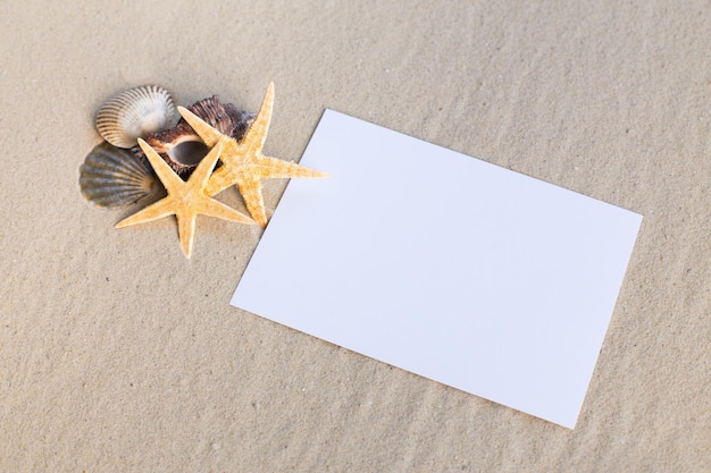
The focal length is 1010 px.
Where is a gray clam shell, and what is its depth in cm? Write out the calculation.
Position in the image: (115, 177)
Endpoints: (80, 169), (160, 187)
Size in pixels = sqrt((160 - 80)^2 + (187 - 169)^2) = 82 px
Real size ≈ 3.7 cm
Depth = focal length * real size / size in pixels = 1010 * 3.7 / 82 = 45.6 cm
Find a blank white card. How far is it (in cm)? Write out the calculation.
Position in the image: (443, 267)
Endpoints: (273, 216), (607, 318)
Size in pixels = sqrt((607 - 273)^2 + (318 - 216)^2) = 349 px
Real size ≈ 15.3 cm
Depth = focal length * real size / size in pixels = 1010 * 15.3 / 349 = 44.3 cm
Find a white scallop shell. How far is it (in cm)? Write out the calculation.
Position in the image: (135, 115)
Endpoints: (99, 131), (172, 99)
Size in pixels = sqrt((172 - 99)^2 + (131 - 99)^2) = 80 px
Real size ≈ 3.5 cm
Depth = focal length * real size / size in pixels = 1010 * 3.5 / 80 = 44.2 cm
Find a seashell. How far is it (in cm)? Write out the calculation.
Position in the image: (190, 142)
Endpoints: (142, 158), (245, 111)
Size in pixels = sqrt((245 - 142)^2 + (158 - 111)^2) = 113 px
Real size ≈ 5.0 cm
Depth = focal length * real size / size in pixels = 1010 * 5.0 / 113 = 44.7 cm
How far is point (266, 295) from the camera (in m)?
0.44
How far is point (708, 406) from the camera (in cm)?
42.2
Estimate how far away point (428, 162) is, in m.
0.46
